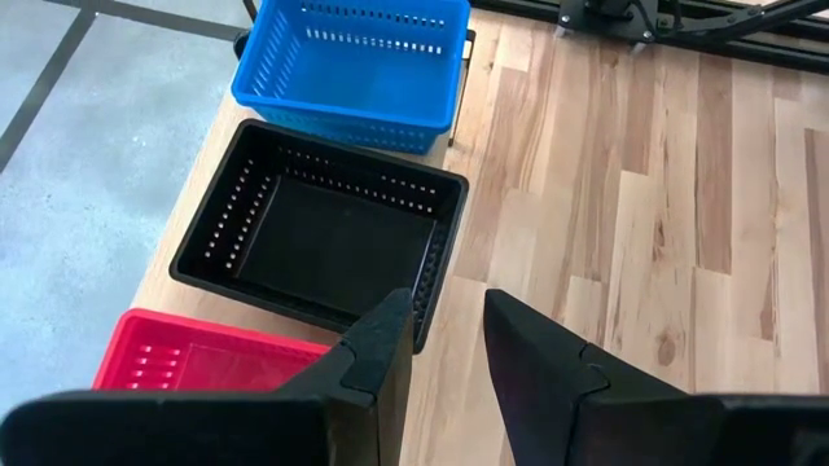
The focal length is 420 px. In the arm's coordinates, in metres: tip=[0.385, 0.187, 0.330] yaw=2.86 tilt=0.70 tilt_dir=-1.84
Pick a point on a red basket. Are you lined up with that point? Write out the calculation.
Red basket: at (171, 351)
Spot straight below the gripper: (432, 369)
Error right in the image ≈ -0.167 m
Error up in the image ≈ 0.003 m
Image right, in the arm's axes = (cos(yaw), sin(yaw)) = (cos(2.86), sin(2.86)) = (-0.961, 0.278)
Image up, in the arm's axes = (-sin(yaw), cos(yaw)) = (-0.278, -0.961)
Move = error right × image right + error up × image up = -0.167 × (-0.961, 0.278) + 0.003 × (-0.278, -0.961) = (0.160, -0.049) m
Target = tip + move = (0.385, 0.187) + (0.160, -0.049) = (0.545, 0.138) m
Distance to move = √(0.160² + (-0.049)²) = 0.167 m
Lined up (within 0.02 m)? 0.167 ≥ 0.02, so no
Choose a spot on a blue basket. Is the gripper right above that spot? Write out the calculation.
Blue basket: at (350, 71)
Spot straight below the gripper: (432, 369)
Error right in the image ≈ -0.069 m
Error up in the image ≈ 0.232 m
Image right, in the arm's axes = (cos(yaw), sin(yaw)) = (cos(2.86), sin(2.86)) = (-0.961, 0.278)
Image up, in the arm's axes = (-sin(yaw), cos(yaw)) = (-0.278, -0.961)
Move = error right × image right + error up × image up = -0.069 × (-0.961, 0.278) + 0.232 × (-0.278, -0.961) = (0.002, -0.242) m
Target = tip + move = (0.385, 0.187) + (0.002, -0.242) = (0.387, -0.055) m
Distance to move = √(0.002² + (-0.242)²) = 0.242 m
Lined up (within 0.02 m)? 0.242 ≥ 0.02, so no
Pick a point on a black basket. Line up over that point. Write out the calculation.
Black basket: at (324, 228)
Spot straight below the gripper: (432, 369)
Error right in the image ≈ -0.080 m
Error up in the image ≈ 0.090 m
Image right, in the arm's axes = (cos(yaw), sin(yaw)) = (cos(2.86), sin(2.86)) = (-0.961, 0.278)
Image up, in the arm's axes = (-sin(yaw), cos(yaw)) = (-0.278, -0.961)
Move = error right × image right + error up × image up = -0.080 × (-0.961, 0.278) + 0.090 × (-0.278, -0.961) = (0.052, -0.109) m
Target = tip + move = (0.385, 0.187) + (0.052, -0.109) = (0.437, 0.078) m
Distance to move = √(0.052² + (-0.109)²) = 0.121 m
Lined up already (within 0.02 m)? 0.121 ≥ 0.02, so no
